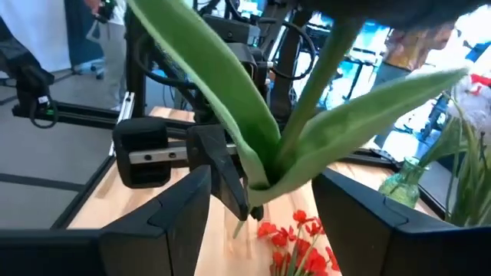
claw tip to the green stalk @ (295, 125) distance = 31 millimeters
